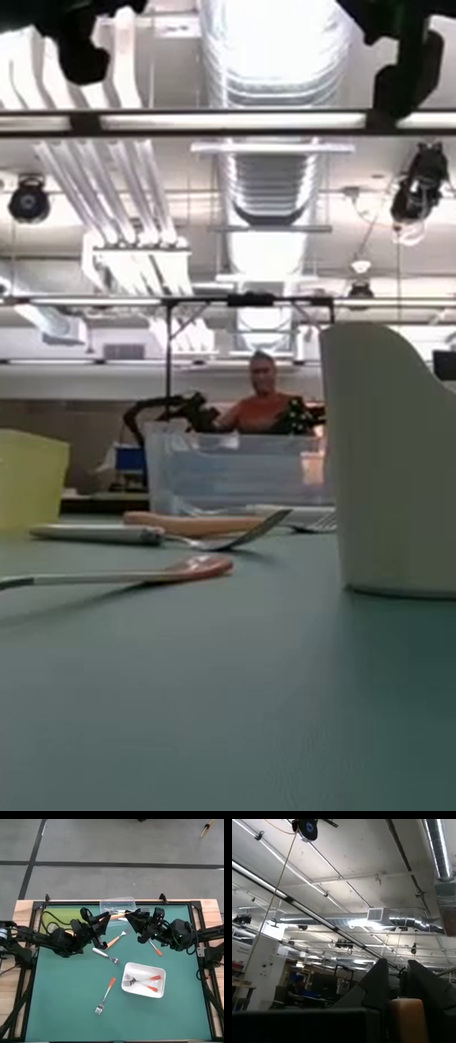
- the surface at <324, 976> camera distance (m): 4.4
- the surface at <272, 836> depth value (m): 3.1
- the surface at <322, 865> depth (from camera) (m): 3.4
